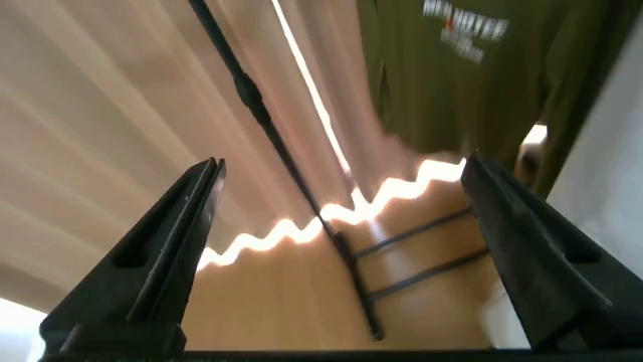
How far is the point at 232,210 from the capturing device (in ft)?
3.55

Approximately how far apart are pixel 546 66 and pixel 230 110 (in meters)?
0.65

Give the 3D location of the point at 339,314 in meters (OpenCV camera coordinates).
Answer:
(0.063, 0.433, 1.046)

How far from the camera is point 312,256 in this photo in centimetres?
119.9

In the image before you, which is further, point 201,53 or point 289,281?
point 289,281

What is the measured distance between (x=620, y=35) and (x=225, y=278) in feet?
4.18

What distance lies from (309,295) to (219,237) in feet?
1.27

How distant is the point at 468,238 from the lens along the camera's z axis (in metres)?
1.04

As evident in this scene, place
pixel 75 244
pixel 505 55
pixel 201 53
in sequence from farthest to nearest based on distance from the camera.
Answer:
pixel 75 244
pixel 201 53
pixel 505 55

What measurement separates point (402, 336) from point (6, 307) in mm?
1450

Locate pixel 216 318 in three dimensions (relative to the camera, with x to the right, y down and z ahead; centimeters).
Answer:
(-37.7, 50.5, 117.9)

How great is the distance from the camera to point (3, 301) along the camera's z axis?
3.879 feet

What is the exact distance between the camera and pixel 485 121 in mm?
568

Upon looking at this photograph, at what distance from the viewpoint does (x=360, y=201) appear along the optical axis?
1142 millimetres

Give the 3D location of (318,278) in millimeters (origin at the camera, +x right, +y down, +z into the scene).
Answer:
(-2, 344, 1144)

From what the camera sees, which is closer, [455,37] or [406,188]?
[455,37]

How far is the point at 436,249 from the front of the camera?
3.456 ft

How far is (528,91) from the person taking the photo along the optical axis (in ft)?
1.60

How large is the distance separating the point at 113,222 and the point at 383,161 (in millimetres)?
868

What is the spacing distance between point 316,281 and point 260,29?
2.696 feet

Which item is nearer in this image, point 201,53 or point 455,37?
point 455,37

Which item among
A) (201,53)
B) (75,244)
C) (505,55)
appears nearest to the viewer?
(505,55)

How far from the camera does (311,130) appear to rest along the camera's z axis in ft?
2.89
